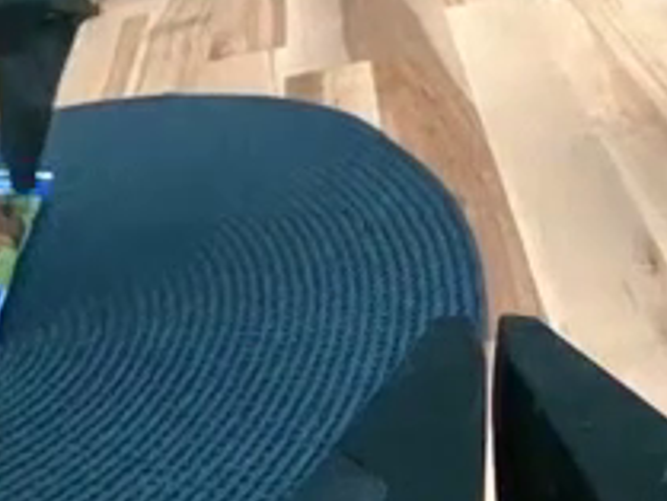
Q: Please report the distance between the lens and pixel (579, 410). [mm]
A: 80 mm
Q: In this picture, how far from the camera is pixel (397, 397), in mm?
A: 84 mm
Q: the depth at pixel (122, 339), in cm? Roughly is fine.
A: 36 cm
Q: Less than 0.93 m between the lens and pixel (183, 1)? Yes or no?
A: yes
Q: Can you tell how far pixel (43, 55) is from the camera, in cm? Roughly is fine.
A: 39 cm
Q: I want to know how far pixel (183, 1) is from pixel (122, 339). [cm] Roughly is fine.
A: 35 cm
